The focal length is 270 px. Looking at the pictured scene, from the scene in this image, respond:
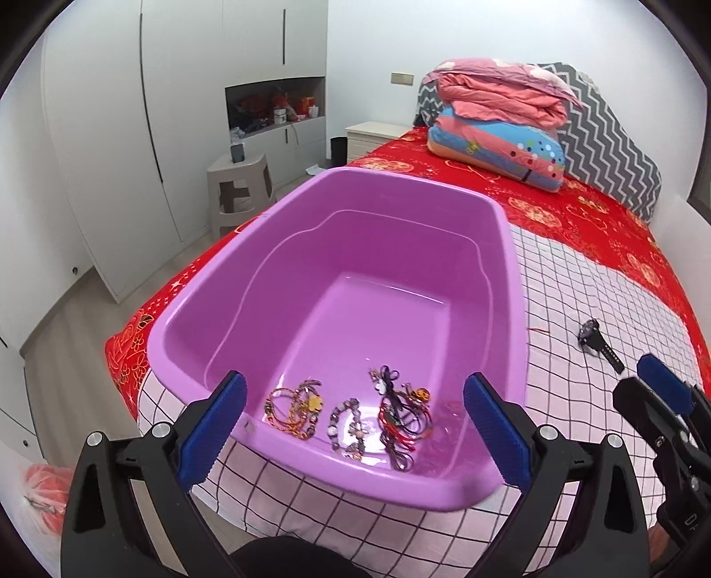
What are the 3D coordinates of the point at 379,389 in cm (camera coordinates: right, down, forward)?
(2.9, 11.5, 32.8)

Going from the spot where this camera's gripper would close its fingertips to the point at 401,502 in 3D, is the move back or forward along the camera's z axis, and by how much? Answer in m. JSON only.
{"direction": "back", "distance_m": 0.033}

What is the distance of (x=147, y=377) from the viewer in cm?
31.7

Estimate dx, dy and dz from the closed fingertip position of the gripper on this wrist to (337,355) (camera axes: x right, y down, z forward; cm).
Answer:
(-2.6, 4.3, 23.2)

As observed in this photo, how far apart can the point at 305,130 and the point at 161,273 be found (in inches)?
59.43

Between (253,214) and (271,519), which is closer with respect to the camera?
(271,519)

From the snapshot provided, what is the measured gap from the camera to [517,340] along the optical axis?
6.32 inches

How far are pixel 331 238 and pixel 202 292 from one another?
24.3cm

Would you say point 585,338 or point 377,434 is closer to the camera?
point 377,434

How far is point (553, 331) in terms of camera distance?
1.324 ft

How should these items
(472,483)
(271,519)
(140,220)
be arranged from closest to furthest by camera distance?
(472,483) < (271,519) < (140,220)

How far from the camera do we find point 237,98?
1452mm

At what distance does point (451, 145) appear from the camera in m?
0.969

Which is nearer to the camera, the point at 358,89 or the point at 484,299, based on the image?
the point at 484,299

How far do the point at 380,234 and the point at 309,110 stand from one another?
7.019 ft

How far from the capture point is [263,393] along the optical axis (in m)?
0.309

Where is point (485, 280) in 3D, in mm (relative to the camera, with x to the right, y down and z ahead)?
(143, -19, 280)

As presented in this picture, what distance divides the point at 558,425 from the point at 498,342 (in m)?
0.262

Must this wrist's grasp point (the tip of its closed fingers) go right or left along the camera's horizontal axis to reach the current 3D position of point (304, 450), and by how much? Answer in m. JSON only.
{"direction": "left", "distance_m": 0.024}

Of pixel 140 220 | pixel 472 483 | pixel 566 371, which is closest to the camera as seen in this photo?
pixel 472 483

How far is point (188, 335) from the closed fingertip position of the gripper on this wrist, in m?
0.142

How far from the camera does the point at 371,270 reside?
457 mm

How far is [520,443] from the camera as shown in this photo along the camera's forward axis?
0.207 feet

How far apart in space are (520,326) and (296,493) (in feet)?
0.916

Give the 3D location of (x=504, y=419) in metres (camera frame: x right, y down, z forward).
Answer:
(0.050, 0.041, 0.075)

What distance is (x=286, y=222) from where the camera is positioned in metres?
0.295

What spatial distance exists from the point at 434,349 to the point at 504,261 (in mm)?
184
